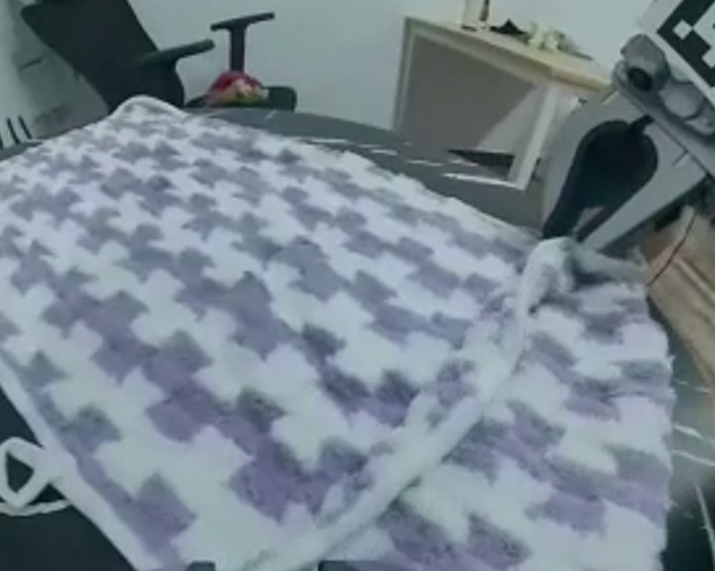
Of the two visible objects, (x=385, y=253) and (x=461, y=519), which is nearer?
(x=461, y=519)

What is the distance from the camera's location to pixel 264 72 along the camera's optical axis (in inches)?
66.47

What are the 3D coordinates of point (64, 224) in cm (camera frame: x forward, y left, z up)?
(24.0, 20.5, 5.3)

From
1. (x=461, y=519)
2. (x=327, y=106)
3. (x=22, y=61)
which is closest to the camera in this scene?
(x=461, y=519)

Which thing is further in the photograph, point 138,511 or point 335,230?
point 335,230

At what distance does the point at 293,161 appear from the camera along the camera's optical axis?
351mm

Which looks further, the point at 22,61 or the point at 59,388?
the point at 22,61

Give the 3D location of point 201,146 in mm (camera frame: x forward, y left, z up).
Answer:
(359, 142, 138)

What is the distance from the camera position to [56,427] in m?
0.13

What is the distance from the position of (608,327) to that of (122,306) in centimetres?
28.3

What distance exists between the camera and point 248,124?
17.69 inches

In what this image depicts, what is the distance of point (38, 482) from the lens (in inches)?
4.42

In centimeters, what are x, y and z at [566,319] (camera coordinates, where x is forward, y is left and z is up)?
(23.5, -12.5, -1.7)

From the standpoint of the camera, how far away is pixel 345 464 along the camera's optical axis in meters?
0.14

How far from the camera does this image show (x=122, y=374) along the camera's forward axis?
15.6 cm

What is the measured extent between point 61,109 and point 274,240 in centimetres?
171.1

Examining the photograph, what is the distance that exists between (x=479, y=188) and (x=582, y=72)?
48.17 inches

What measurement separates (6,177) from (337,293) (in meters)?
0.35

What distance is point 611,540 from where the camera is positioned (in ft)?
0.46

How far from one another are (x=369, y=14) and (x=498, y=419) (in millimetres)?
1992

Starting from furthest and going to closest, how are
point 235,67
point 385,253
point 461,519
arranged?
1. point 235,67
2. point 385,253
3. point 461,519

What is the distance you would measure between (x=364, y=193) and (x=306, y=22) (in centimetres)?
170.5

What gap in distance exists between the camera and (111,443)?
13.0cm
